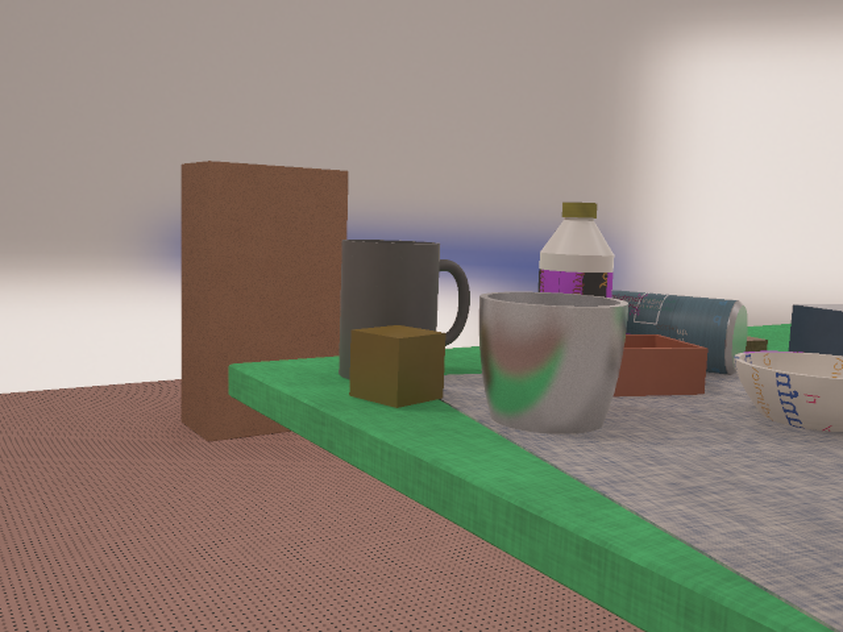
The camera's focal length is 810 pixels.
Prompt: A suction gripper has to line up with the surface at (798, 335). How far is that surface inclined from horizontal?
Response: 90 deg

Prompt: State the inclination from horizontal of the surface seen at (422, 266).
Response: 90 deg

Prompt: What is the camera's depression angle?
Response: 7 deg

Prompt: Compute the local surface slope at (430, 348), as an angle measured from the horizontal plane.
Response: 90 deg

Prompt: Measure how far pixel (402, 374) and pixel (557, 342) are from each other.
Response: 11.8 centimetres

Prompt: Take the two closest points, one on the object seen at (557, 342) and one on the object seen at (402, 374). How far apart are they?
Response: 3.7 centimetres

